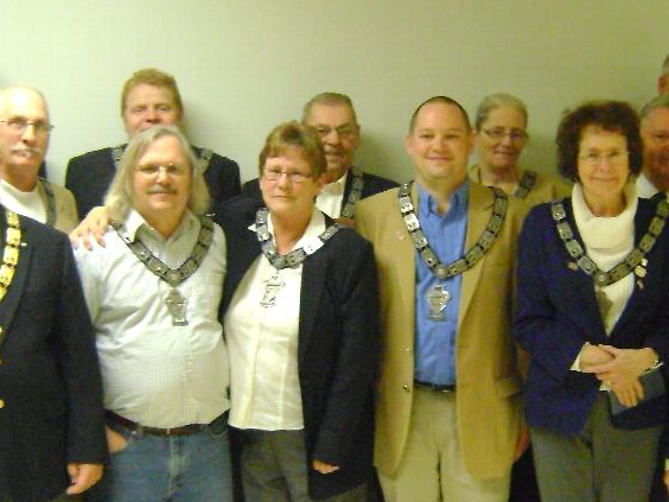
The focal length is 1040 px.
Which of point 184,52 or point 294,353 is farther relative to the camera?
point 184,52

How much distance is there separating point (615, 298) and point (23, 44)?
2089 mm

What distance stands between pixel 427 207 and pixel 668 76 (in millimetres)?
1131

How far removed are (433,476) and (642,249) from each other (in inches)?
33.9

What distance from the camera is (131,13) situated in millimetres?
3530

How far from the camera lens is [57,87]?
352cm

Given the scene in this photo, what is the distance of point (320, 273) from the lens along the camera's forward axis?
2777 millimetres

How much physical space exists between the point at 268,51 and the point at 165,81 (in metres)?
0.48

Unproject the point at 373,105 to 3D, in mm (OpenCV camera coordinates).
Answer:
(135, -509, 3666)

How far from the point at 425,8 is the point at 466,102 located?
1.17 feet

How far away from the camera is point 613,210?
2741mm

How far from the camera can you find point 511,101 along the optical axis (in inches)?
131

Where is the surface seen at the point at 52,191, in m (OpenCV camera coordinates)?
(-0.83, -0.17, 3.10)

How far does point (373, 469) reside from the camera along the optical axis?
3007mm

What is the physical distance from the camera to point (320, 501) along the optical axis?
9.48 feet

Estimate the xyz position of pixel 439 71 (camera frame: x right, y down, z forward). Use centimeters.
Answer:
(37, -63, 369)

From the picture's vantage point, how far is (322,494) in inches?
111

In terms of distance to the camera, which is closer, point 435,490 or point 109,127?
point 435,490

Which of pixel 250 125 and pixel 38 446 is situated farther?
pixel 250 125

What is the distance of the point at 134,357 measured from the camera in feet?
8.88

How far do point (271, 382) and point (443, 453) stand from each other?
54 cm
